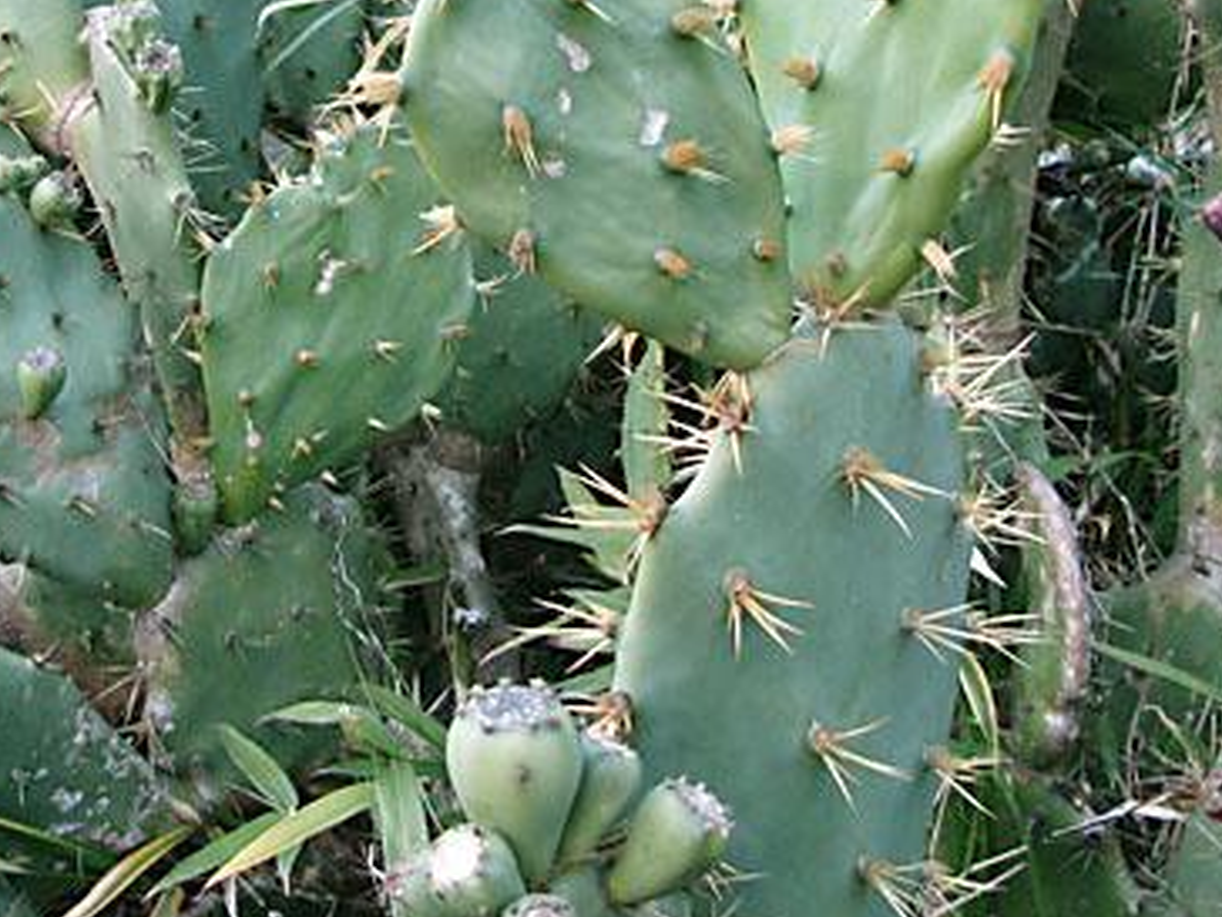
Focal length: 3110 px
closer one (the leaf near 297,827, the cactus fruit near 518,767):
the cactus fruit
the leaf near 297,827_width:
0.011 m
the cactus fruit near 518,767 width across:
0.037 m
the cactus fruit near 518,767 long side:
0.056 m
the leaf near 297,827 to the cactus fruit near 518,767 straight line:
0.273 m
